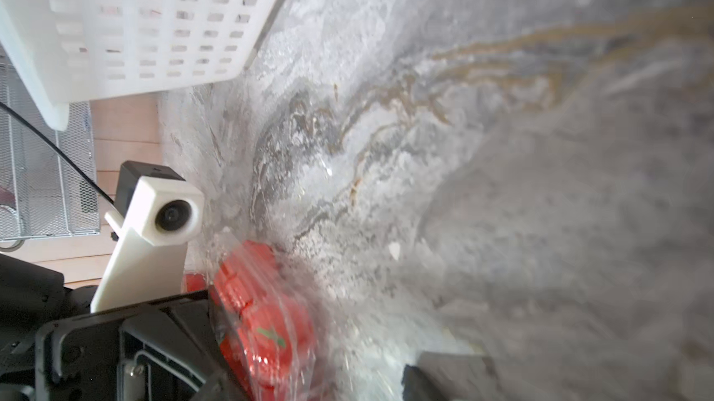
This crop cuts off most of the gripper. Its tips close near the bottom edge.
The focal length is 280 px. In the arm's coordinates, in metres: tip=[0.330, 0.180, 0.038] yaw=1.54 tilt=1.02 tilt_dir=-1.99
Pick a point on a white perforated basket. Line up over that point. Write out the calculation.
White perforated basket: pixel (95, 40)
Spot straight below the gripper: (378, 358)
Offset right in the picture ≈ -0.086 m
Offset up in the picture ≈ 0.119 m
Picture right, in the arm's axes = (cos(yaw), sin(yaw)) = (cos(1.54), sin(1.54)) = (0.031, 1.000)
Picture up, in the arm's axes = (-sin(yaw), cos(yaw)) = (-1.000, 0.031)
Move = offset right × picture right + offset up × picture up = -0.086 × (0.031, 1.000) + 0.119 × (-1.000, 0.031) = (-0.122, -0.082) m
Goal = tip + move = (0.330, 0.180) + (-0.122, -0.082) = (0.208, 0.098) m
Length of the move = √((-0.122)² + (-0.082)²) = 0.147 m
Lined up to begin with (within 0.02 m)? 0.147 ≥ 0.02, so no
